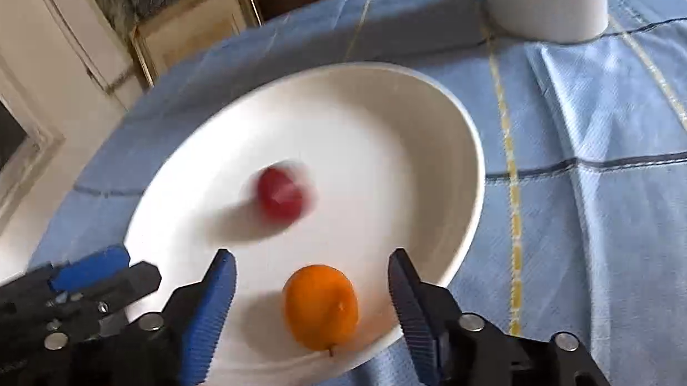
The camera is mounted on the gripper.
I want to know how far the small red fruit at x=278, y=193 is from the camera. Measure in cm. 21.1 cm
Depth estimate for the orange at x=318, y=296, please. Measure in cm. 14.1 cm
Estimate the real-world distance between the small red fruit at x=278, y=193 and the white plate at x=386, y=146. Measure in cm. 8.3 cm
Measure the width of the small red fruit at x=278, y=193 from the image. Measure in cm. 2.9 cm
